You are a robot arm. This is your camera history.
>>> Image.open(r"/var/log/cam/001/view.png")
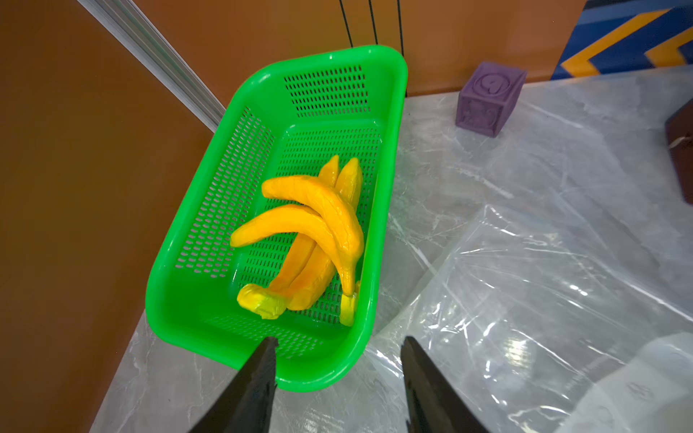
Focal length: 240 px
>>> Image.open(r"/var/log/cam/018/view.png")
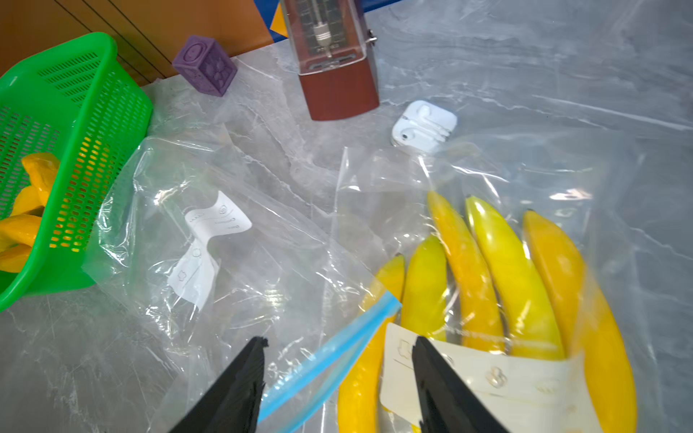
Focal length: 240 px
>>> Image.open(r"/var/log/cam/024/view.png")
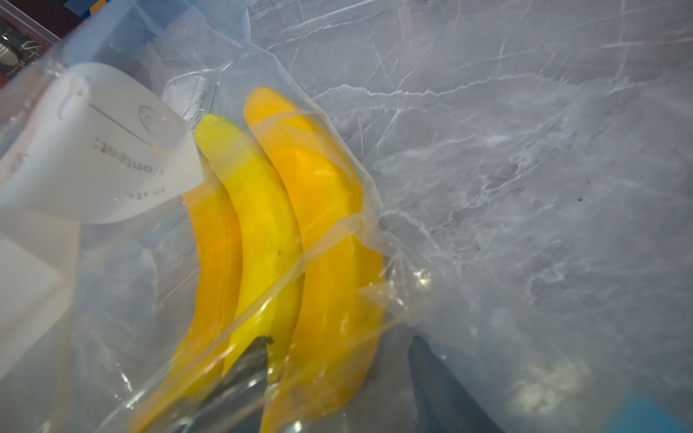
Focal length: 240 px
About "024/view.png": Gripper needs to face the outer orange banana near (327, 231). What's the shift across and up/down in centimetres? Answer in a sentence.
Translate 0.6 cm to the left and 3.2 cm up.
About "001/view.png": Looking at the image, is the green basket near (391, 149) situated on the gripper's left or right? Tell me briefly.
Should be right.
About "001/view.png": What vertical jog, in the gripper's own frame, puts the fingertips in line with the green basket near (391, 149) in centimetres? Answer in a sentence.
Shift 2.9 cm up to line up.
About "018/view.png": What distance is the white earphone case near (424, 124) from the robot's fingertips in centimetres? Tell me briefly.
Looks like 24.7 cm.
